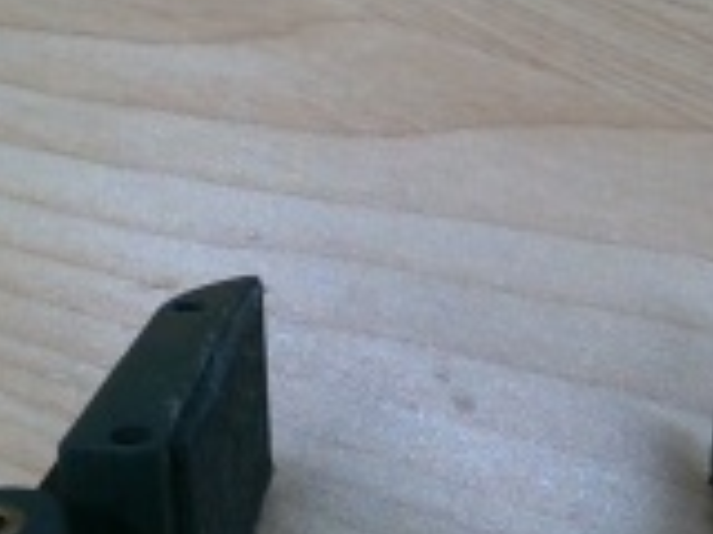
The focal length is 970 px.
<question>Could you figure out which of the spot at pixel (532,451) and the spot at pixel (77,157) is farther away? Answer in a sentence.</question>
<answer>Given the spot at pixel (532,451) and the spot at pixel (77,157), the farther one from the lens is the spot at pixel (77,157).</answer>
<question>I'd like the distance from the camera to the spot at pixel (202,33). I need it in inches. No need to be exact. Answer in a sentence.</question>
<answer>From the viewpoint of this photo, the spot at pixel (202,33) is 6 in away.</answer>
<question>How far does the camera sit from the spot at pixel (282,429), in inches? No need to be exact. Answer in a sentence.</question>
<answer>The range from the camera to the spot at pixel (282,429) is 4 in.</answer>
